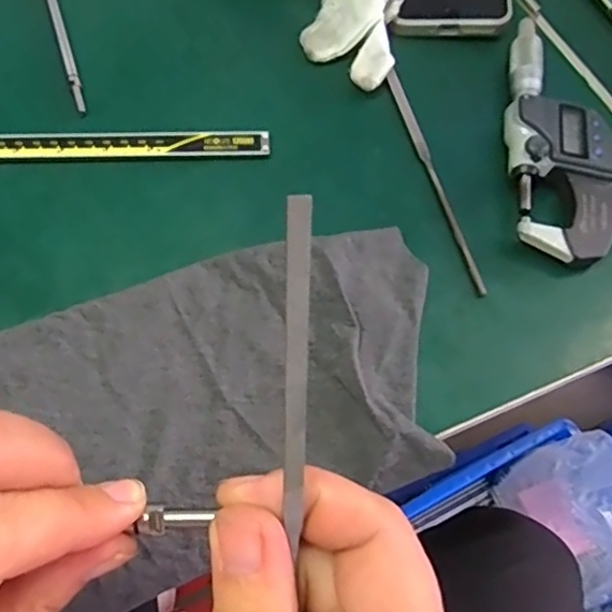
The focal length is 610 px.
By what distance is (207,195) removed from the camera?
342 mm

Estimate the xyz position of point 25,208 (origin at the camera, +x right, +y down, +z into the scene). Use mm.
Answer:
(-159, -55, 335)

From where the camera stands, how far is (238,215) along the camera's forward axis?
338 millimetres

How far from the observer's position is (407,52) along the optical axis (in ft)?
1.299

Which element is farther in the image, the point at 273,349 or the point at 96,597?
the point at 273,349

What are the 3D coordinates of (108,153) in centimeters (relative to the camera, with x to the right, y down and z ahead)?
(-11.4, -8.8, 34.7)

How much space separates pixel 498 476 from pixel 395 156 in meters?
0.607

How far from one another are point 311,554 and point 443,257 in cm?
21.3

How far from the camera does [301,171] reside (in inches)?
13.77

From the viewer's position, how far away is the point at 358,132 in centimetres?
36.7

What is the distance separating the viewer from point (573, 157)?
34.1 cm

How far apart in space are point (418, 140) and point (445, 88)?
5.4cm

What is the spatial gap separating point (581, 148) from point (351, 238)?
13.0cm

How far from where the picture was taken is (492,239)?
34.7 cm

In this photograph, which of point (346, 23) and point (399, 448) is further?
point (346, 23)

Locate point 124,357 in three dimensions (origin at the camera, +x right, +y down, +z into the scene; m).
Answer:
(-0.091, 0.025, 0.297)

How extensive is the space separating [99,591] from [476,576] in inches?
13.72

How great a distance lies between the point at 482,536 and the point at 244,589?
446 mm

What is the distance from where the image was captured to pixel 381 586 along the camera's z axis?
5.49 inches

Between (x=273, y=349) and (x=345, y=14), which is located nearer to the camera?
(x=273, y=349)

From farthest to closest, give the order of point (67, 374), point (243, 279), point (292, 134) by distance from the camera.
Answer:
point (292, 134), point (243, 279), point (67, 374)

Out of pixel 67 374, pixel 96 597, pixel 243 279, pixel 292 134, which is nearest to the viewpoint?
pixel 96 597

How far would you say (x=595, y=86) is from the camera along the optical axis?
387 mm
